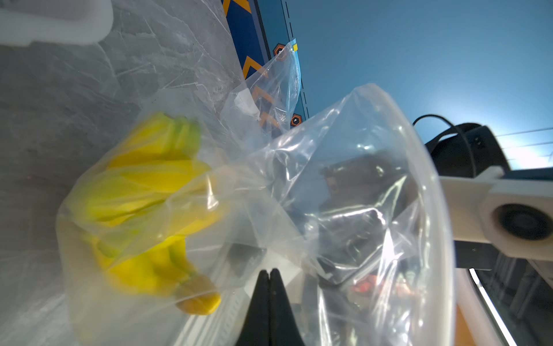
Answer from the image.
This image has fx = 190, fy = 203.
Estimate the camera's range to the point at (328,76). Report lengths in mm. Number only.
570
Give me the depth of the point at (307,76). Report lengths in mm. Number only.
587
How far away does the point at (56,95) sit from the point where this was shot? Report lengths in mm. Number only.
199
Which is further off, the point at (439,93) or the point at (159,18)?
point at (439,93)
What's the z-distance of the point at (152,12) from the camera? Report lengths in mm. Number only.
314
